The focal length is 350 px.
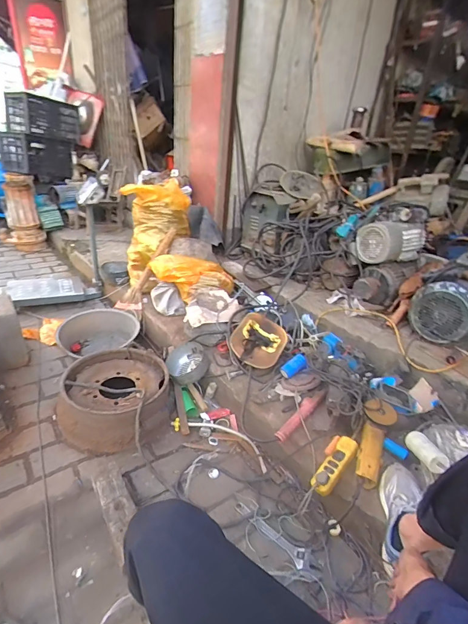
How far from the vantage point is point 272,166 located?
234.0cm

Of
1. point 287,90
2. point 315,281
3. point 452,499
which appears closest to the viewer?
point 452,499

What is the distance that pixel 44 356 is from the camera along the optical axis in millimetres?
1679

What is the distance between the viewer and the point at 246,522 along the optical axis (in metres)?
1.022

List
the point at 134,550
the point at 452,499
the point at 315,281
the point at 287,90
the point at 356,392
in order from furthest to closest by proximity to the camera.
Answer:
the point at 287,90 > the point at 315,281 > the point at 356,392 > the point at 452,499 > the point at 134,550

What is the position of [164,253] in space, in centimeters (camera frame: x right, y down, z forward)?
(-39.2, -32.4, 194.9)

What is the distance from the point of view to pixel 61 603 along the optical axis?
0.806m

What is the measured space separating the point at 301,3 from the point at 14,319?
247.5cm

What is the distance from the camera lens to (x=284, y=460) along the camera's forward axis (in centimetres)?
121.0

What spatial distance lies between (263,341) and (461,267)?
0.819m

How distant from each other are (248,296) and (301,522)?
43.11 inches

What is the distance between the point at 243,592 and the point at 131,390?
997 mm

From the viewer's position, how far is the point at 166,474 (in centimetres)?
114.4

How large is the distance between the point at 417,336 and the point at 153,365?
111.0 centimetres

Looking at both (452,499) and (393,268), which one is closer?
(452,499)

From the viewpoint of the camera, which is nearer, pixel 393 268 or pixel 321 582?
pixel 321 582

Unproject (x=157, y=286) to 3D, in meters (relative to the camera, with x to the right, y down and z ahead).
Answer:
(-0.442, -0.141, 1.981)

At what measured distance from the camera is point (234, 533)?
3.240 ft

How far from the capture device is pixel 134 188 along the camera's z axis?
1.869 metres

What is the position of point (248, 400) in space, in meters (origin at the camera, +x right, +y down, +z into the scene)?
(0.056, 0.342, 1.309)

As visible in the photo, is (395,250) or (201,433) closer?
(201,433)

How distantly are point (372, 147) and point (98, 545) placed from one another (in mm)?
2817

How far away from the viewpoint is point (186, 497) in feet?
3.532
